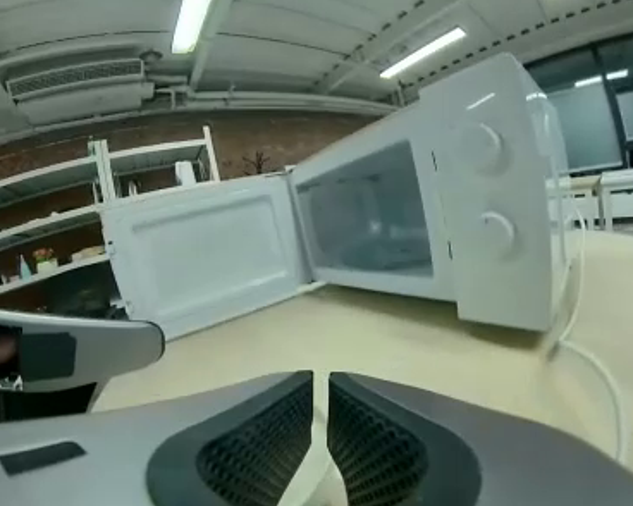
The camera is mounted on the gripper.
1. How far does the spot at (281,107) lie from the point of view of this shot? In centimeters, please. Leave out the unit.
331.2
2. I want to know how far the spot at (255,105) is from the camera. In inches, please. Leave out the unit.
120.4
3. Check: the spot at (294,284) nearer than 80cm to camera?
yes
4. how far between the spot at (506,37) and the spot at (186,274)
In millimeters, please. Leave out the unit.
4815
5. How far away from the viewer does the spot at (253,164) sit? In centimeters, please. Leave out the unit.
330.8
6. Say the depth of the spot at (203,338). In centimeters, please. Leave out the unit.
41.5
